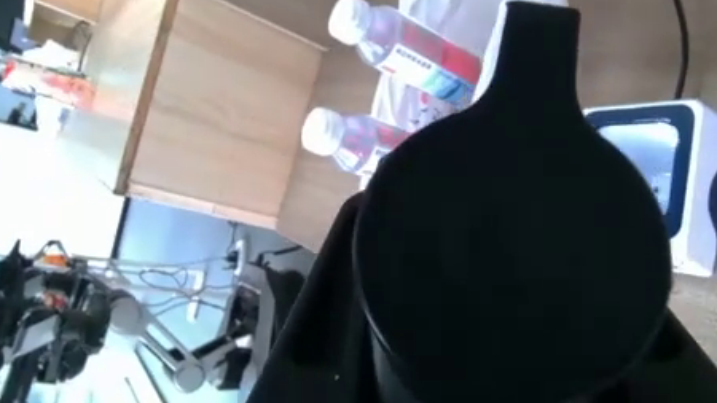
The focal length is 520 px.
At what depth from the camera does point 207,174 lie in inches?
35.15

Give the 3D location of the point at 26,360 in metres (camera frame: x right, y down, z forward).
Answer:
(-0.969, 0.471, 1.609)

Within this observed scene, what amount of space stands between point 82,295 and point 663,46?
2.104m

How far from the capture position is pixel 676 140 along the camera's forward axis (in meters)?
0.333

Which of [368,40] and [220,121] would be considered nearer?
[368,40]

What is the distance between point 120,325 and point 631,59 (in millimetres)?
1966

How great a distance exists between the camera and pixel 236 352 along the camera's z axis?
2172 millimetres

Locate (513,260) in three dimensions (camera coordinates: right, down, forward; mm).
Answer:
(19, 7, 62)

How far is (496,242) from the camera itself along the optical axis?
0.206 feet

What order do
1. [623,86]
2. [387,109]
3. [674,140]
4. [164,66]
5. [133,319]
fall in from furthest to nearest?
1. [133,319]
2. [164,66]
3. [387,109]
4. [623,86]
5. [674,140]

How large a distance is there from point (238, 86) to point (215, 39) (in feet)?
0.259

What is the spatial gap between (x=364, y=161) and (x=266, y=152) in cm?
48.8

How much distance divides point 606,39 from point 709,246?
0.709 feet

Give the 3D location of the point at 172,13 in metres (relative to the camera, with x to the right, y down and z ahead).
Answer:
(-0.273, -0.280, 0.827)

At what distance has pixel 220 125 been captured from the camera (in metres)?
0.891

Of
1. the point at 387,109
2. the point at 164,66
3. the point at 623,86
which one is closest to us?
the point at 623,86

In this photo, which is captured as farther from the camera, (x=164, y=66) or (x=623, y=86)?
(x=164, y=66)

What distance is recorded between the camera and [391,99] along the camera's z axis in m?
0.579

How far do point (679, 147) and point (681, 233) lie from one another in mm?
59

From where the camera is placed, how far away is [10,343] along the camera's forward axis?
1.577 metres

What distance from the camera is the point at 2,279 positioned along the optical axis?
5.849ft

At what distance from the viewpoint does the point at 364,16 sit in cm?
47.9
